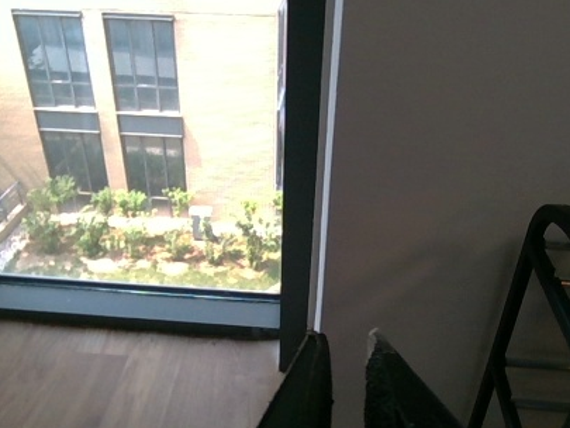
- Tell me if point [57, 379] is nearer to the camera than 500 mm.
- no
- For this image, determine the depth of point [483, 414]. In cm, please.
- 63 cm
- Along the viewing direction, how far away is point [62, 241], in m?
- 1.16 m
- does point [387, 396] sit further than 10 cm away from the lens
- no
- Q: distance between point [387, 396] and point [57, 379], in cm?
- 107 cm
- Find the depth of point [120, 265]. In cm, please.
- 117 cm
